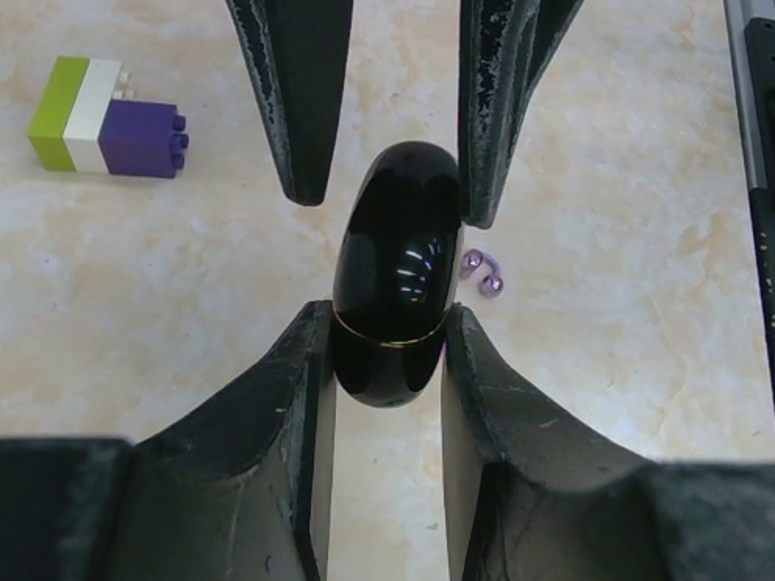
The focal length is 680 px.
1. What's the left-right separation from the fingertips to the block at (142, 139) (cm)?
13.8 centimetres to the left.
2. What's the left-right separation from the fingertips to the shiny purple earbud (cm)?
6.1 centimetres to the right.
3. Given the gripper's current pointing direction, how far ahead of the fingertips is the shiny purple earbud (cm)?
~14.8 centimetres.
